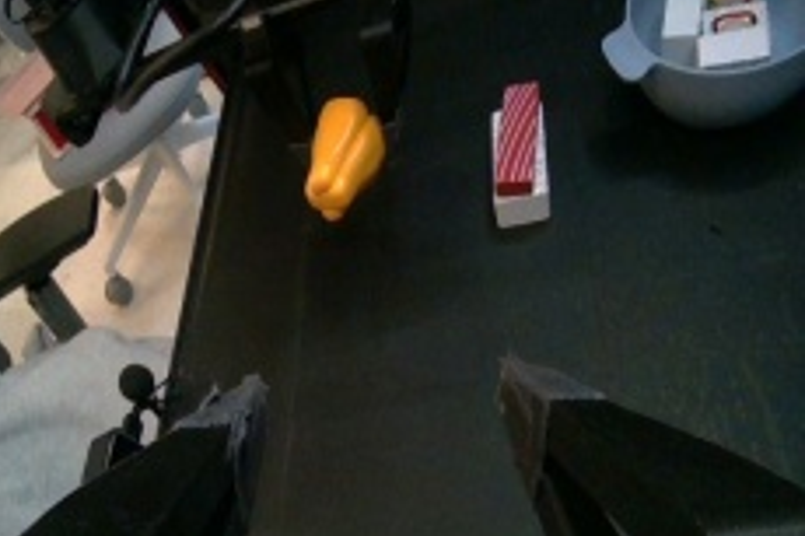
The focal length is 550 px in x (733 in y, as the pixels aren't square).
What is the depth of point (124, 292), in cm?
157.1
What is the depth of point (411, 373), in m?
0.351
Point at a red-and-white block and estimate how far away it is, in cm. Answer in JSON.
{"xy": [516, 131], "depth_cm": 37.2}
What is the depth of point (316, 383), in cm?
37.4
